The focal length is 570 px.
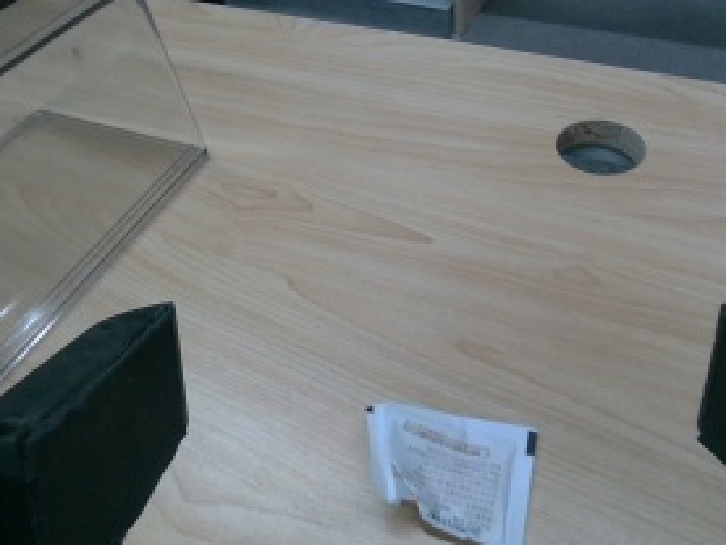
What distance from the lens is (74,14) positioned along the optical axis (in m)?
0.258

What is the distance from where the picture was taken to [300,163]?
0.345 meters

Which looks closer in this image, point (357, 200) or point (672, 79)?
point (357, 200)

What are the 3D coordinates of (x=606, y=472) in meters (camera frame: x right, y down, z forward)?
(0.092, 0.075, 0.207)

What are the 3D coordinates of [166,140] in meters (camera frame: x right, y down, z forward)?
(-0.111, -0.075, 0.330)

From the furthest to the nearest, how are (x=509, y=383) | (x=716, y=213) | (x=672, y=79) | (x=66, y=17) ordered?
(x=672, y=79) > (x=716, y=213) > (x=66, y=17) > (x=509, y=383)

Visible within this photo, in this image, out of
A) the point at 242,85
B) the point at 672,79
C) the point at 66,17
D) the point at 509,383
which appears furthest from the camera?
the point at 242,85

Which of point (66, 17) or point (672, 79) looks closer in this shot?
point (66, 17)

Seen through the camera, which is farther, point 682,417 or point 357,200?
point 357,200

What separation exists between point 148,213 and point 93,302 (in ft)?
0.206

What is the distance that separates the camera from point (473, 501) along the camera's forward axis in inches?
8.00

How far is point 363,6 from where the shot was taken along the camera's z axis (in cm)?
152.8

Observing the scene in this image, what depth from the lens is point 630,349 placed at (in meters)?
0.238

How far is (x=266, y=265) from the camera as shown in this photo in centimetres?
29.6

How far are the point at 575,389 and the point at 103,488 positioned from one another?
0.659 ft

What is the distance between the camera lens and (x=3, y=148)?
0.809ft

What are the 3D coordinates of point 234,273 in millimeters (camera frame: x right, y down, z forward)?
(-65, 1, 295)

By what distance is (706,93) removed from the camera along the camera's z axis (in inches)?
13.36

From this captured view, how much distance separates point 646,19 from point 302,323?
1.521m

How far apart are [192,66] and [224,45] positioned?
3.2 centimetres

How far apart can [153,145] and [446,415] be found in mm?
219

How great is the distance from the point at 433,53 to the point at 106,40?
0.217 meters

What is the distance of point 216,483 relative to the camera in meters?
0.226
